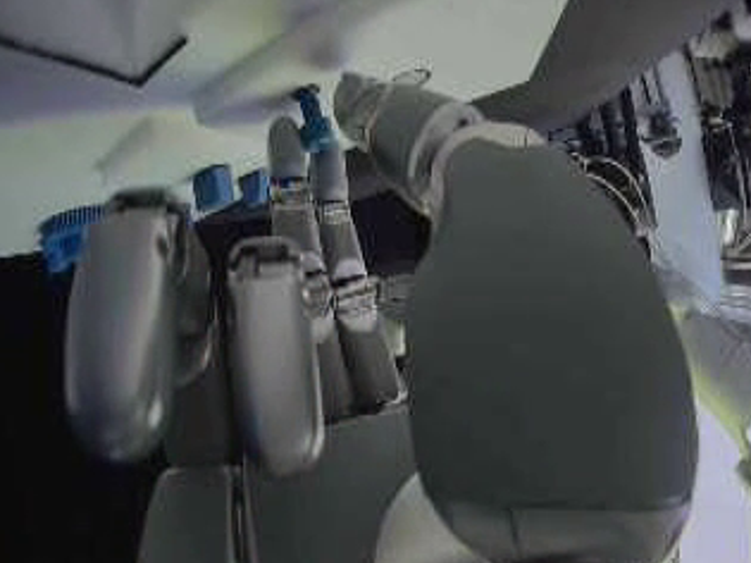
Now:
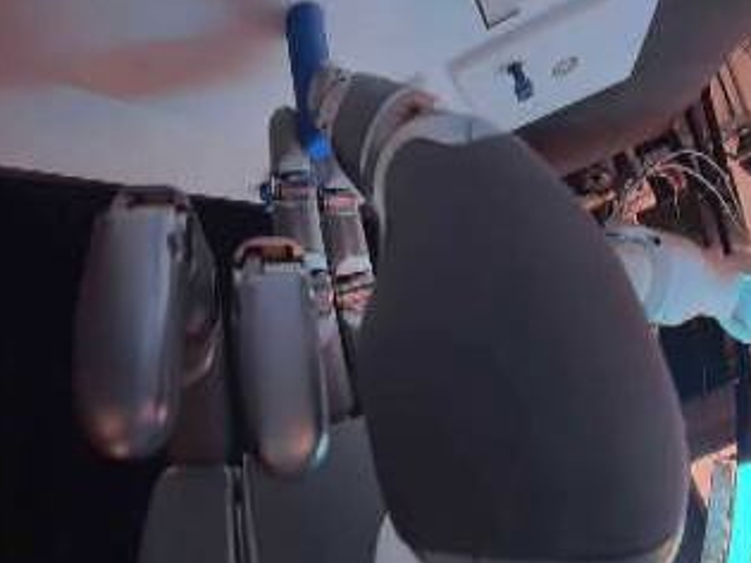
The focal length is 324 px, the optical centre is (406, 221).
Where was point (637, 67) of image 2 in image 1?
[541, 68]
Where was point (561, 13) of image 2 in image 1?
[365, 4]
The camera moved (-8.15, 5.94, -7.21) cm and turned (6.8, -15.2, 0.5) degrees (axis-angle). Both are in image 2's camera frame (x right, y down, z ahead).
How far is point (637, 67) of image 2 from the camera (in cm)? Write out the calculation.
In image 1: (541, 68)
Lens distortion: too large to triangulate
Estimated depth ~ 27.1 cm
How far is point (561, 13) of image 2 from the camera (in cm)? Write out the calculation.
In image 1: (365, 4)
Lens distortion: too large to triangulate
Estimated depth ~ 16.7 cm
